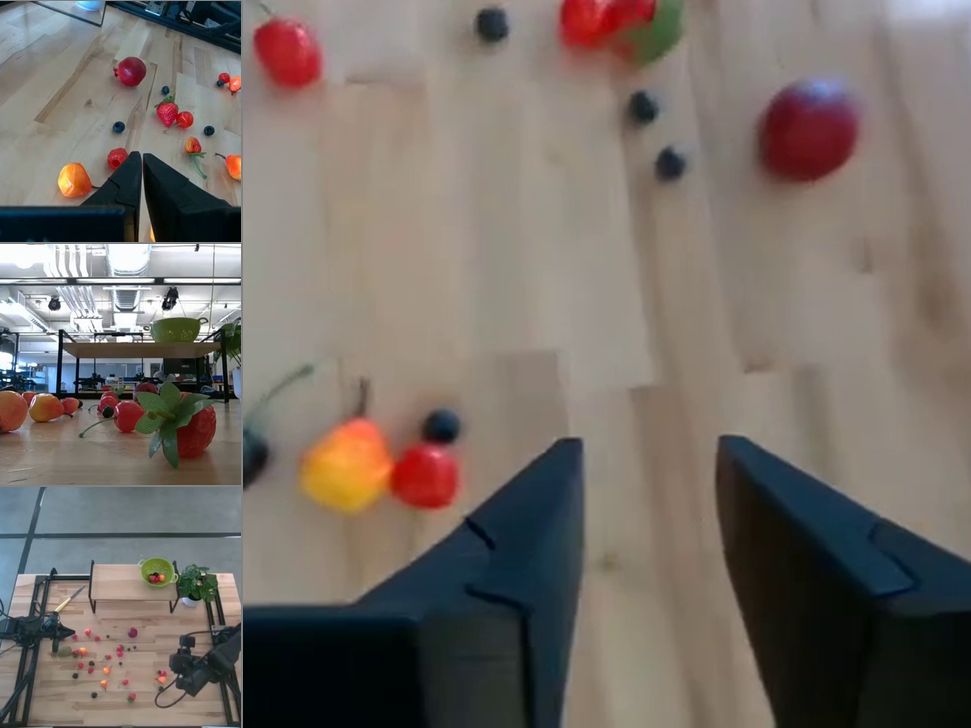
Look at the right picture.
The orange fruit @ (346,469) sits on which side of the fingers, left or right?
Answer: left
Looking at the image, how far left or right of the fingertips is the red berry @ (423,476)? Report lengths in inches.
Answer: 3.0 inches left
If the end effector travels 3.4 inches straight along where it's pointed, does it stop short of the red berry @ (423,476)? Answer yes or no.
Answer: yes
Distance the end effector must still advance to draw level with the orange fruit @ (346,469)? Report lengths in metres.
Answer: 0.107 metres
